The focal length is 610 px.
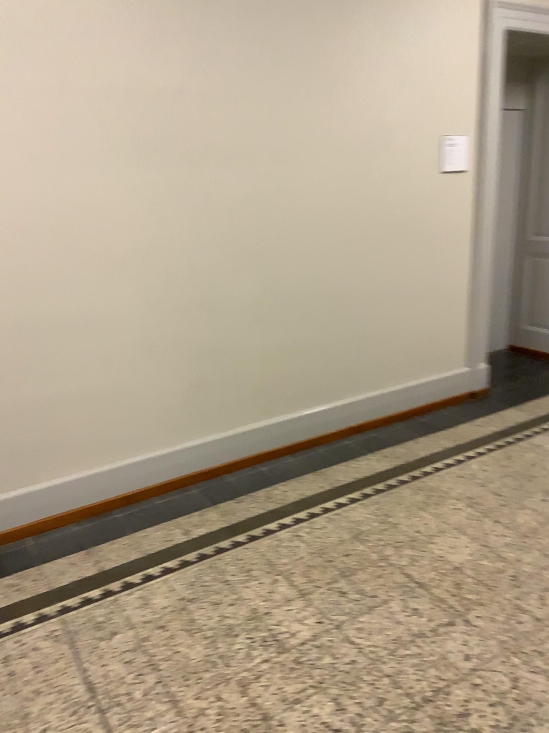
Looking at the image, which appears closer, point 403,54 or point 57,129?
point 57,129

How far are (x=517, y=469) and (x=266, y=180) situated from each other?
2.02 metres

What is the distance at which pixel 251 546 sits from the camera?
103 inches

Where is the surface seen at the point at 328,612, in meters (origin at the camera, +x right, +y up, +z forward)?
(0.20, -0.92, 2.19)

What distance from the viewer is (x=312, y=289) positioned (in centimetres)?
343

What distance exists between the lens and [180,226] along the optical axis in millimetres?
2939

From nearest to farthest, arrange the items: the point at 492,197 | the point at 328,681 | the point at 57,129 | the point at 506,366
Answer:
the point at 328,681
the point at 57,129
the point at 492,197
the point at 506,366

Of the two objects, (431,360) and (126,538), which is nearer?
(126,538)

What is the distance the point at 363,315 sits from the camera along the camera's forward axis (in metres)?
3.68

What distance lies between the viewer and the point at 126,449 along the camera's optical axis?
9.92ft

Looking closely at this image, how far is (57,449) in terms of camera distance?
9.30 ft

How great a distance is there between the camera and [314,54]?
3.06 meters

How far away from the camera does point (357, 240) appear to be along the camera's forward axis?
11.6 ft

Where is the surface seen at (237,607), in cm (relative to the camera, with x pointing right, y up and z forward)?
(-13, -92, 225)

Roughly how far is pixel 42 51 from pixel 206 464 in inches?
81.3

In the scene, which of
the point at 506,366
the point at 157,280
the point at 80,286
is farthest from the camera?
the point at 506,366

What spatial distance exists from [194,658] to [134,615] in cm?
33

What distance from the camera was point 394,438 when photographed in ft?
11.8

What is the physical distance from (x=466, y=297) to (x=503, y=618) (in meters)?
2.35

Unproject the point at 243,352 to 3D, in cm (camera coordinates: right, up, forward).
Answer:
(-16, 3, 329)

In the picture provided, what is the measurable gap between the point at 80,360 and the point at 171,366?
0.47m

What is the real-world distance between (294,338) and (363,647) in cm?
179

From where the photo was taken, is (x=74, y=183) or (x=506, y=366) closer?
(x=74, y=183)
